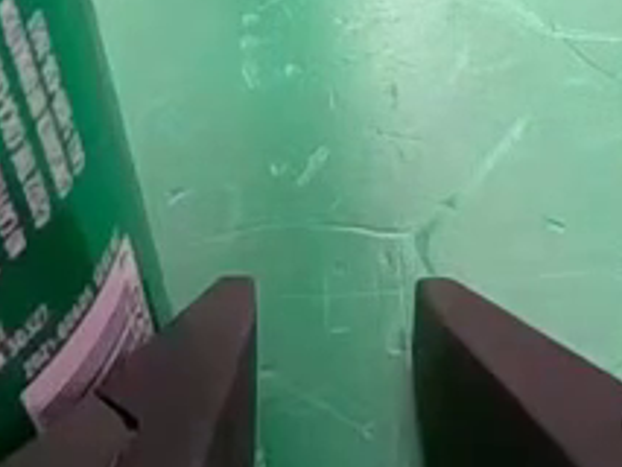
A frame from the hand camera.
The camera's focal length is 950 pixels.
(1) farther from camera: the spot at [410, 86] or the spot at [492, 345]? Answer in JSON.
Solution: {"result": "spot at [410, 86]"}
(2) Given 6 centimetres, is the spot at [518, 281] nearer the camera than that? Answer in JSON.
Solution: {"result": false}
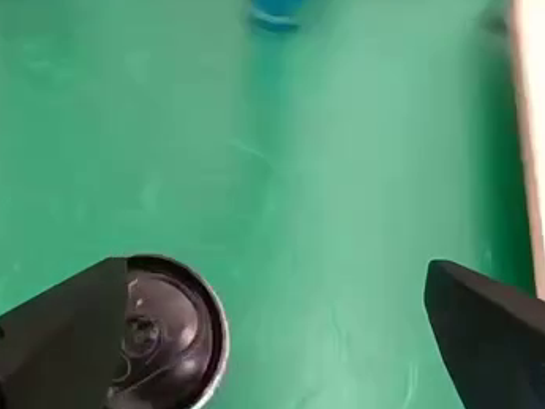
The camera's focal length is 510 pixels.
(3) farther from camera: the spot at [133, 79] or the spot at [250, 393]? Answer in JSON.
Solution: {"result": "spot at [133, 79]"}
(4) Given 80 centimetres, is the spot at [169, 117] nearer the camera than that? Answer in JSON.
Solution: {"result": true}
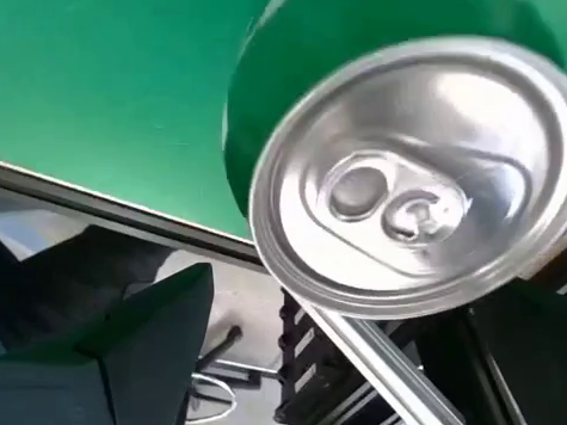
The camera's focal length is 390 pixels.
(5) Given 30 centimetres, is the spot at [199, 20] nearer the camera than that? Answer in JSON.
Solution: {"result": true}
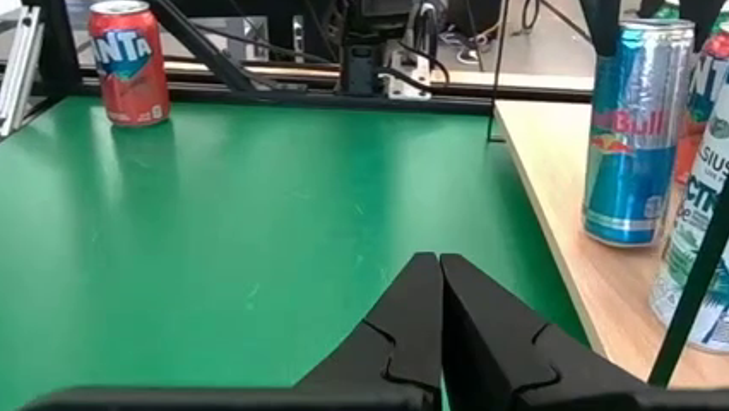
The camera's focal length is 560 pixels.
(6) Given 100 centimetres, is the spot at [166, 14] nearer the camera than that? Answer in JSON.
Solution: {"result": true}
